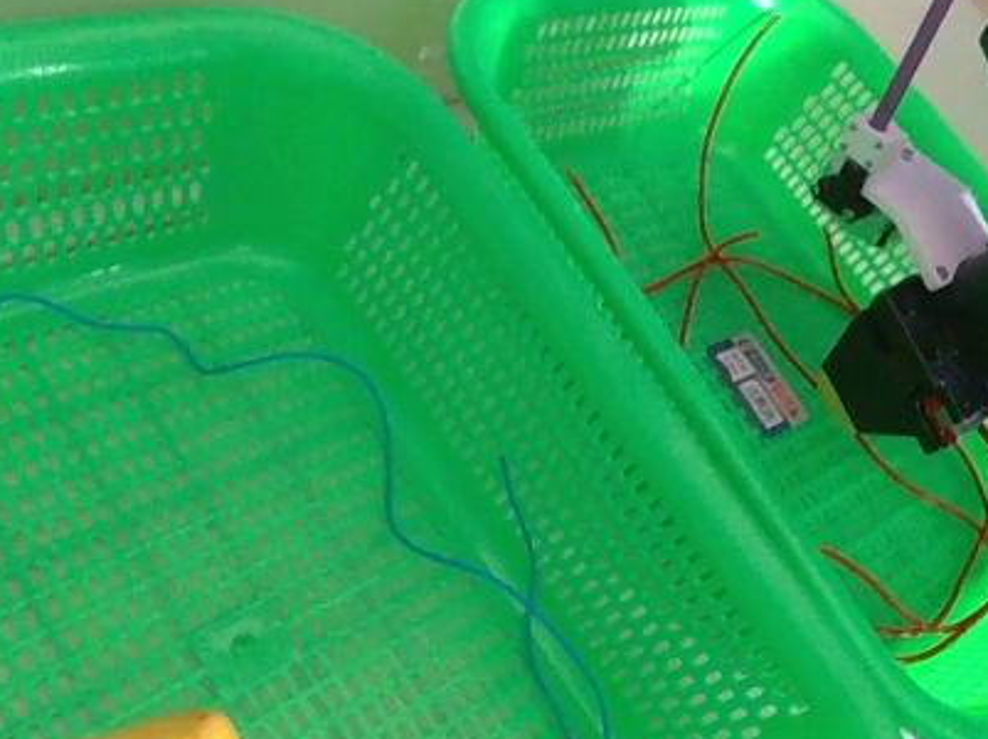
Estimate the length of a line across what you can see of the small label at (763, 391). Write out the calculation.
Actual size: about 5.4 cm
Edge pixels: (727, 340), (790, 428)
Size in pixels = sqrt((790 - 727)^2 + (428 - 340)^2) = 108 px
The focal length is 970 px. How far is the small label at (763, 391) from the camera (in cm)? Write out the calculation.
Depth = focal length * actual size / size in pixels = 970 * 5.4 / 108 = 48.5 cm
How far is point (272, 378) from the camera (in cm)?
37.4
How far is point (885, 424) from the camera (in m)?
0.42
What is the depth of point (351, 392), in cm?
38.5
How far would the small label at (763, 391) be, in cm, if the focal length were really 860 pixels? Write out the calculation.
Depth = focal length * actual size / size in pixels = 860 * 5.4 / 108 = 43.0 cm
